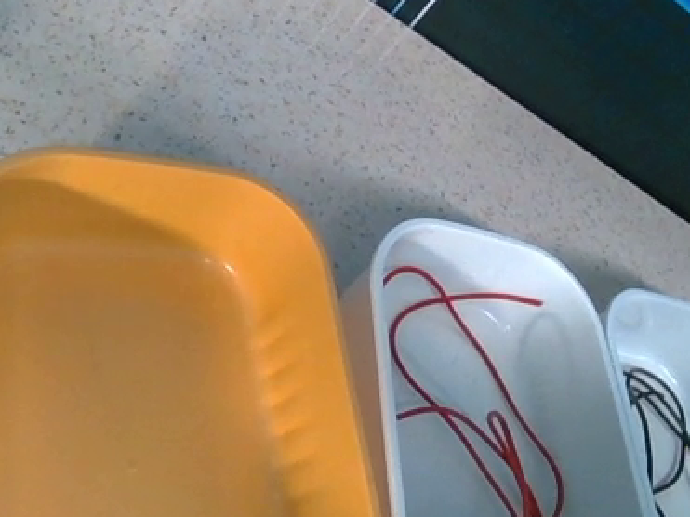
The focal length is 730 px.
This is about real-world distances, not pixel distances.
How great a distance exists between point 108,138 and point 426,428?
0.778 ft

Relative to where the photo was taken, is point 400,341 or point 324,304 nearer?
point 324,304

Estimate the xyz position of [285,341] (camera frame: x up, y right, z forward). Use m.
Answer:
(-0.041, -0.029, 0.359)

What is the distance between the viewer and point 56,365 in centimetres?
31.9

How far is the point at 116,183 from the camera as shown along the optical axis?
31.9 centimetres

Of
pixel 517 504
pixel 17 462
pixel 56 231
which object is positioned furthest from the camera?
pixel 517 504

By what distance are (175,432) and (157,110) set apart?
185 mm

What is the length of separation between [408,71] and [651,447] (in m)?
0.324

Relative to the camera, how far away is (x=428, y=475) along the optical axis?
0.397 metres

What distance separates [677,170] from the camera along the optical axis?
2.111ft

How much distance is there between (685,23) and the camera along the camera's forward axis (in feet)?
1.765

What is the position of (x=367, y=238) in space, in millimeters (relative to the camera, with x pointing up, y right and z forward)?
(12, 14, 455)

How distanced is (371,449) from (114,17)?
0.290 m

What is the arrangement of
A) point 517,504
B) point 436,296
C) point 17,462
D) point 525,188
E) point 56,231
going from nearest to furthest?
point 17,462, point 56,231, point 517,504, point 436,296, point 525,188

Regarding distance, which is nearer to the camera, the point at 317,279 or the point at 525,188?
the point at 317,279

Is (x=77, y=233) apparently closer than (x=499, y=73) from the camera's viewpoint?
Yes

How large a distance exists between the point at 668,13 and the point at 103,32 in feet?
1.322

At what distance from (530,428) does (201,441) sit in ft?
0.696

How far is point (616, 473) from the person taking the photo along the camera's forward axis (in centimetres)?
39.8

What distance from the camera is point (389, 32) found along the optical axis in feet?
1.853

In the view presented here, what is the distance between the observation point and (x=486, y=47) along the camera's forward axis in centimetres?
58.8

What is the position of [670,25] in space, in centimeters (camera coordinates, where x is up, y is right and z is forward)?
(17.6, 24.6, 54.2)

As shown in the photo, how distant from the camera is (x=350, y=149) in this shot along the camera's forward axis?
1.582 feet
